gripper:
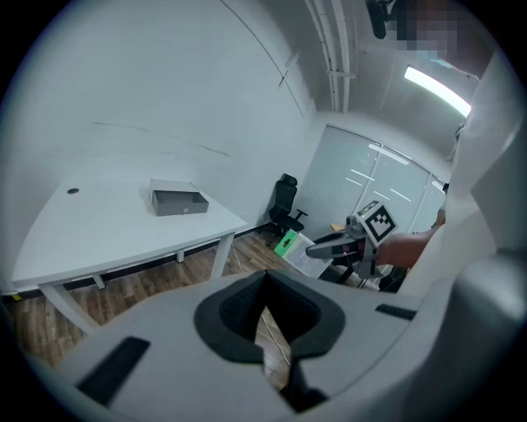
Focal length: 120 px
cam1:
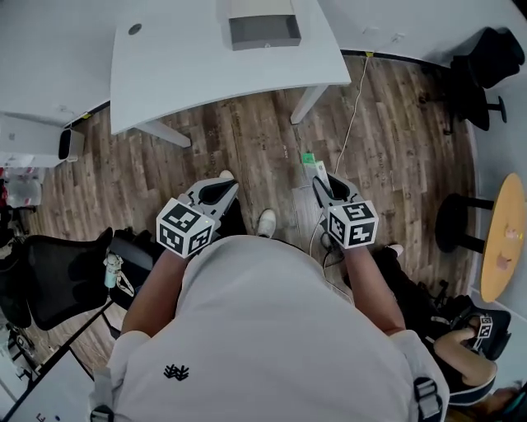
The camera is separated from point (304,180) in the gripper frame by 2.26 m.
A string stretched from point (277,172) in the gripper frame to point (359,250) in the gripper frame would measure 1.81 m.
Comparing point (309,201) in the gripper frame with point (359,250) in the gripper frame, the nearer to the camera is point (359,250) in the gripper frame.
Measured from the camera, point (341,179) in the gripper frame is 1.93 m away.
